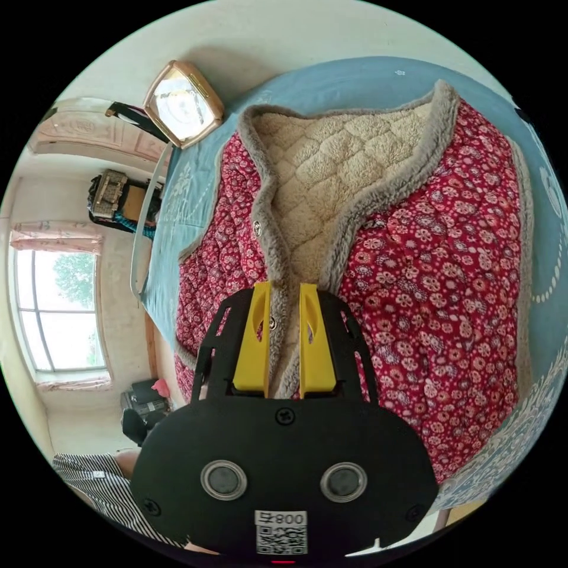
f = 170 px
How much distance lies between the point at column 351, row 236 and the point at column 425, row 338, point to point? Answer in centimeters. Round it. 12 centimeters.
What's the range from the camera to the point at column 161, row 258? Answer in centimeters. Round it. 55 centimeters.
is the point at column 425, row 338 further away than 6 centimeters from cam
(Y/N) Y.
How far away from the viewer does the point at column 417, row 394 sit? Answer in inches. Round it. 4 inches.
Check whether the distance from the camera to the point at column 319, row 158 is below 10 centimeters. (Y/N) N.
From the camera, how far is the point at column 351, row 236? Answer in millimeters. 145 millimeters.
